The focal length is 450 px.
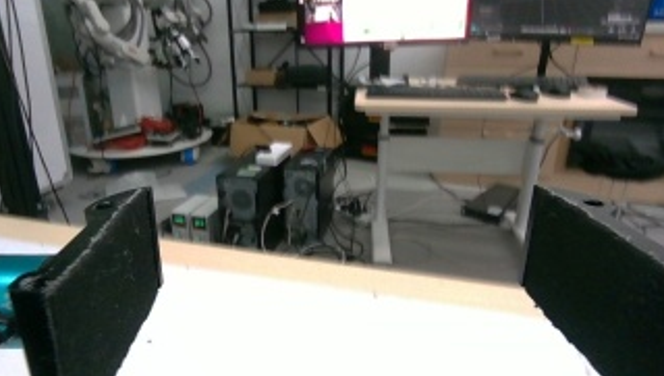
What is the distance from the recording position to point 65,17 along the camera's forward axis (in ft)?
9.243

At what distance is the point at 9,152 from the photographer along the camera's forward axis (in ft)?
4.244

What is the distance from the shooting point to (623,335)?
7.7cm

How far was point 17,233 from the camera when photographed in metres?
0.559

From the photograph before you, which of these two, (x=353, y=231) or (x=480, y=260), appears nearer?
(x=480, y=260)

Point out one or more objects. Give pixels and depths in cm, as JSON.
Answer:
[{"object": "keyboard", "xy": [463, 92], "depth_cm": 153.4}]

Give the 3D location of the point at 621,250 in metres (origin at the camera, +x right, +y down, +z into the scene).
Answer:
(0.047, 0.010, 0.077)

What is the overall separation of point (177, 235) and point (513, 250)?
1424mm

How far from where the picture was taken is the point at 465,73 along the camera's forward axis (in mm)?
2480

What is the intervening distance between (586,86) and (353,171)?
4.928ft

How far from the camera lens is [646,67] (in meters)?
2.265

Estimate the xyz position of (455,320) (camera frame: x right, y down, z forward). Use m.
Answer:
(0.107, 0.116, 0.404)

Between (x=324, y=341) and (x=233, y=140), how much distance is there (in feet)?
8.347

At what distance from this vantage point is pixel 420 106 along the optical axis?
140.3 centimetres

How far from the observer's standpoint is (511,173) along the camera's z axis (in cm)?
195.0

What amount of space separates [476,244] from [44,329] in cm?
207.9

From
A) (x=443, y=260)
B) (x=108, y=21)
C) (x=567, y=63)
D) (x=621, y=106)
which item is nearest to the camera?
(x=621, y=106)
